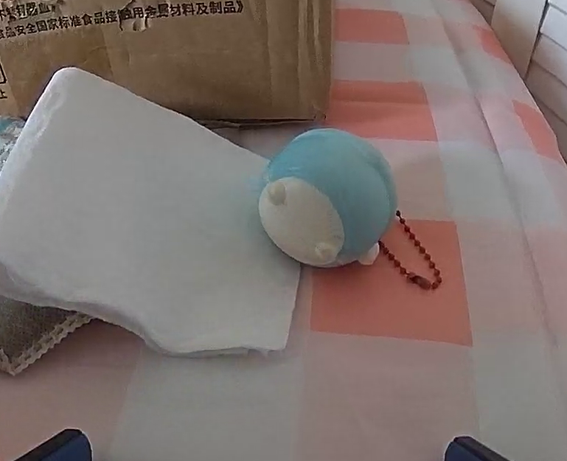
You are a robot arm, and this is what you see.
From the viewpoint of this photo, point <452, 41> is 34.4 centimeters away.
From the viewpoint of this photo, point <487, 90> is 29.5 centimeters away.
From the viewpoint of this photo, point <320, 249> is 17.5 centimeters away.
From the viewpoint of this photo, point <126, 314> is 15.7 centimeters away.
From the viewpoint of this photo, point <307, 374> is 16.3 centimeters away.
